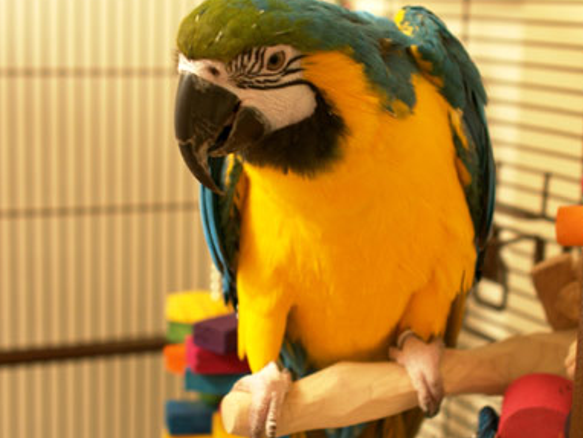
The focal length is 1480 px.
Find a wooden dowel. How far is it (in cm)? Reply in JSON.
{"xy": [396, 388], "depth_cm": 95.3}
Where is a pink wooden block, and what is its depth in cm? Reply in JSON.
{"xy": [536, 420], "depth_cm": 90.2}
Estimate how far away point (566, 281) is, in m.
1.01
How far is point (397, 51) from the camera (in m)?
0.92
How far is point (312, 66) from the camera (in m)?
0.86
